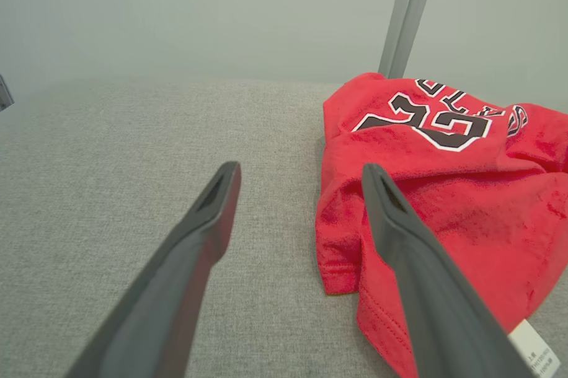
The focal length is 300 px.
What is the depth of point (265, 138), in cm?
31.6
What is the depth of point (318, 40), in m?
0.721
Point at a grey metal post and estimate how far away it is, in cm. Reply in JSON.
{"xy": [402, 49], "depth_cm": 74.7}
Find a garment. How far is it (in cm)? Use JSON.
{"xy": [498, 168], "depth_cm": 21.0}
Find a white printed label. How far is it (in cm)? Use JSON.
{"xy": [542, 360], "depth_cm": 17.0}
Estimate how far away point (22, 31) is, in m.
0.685
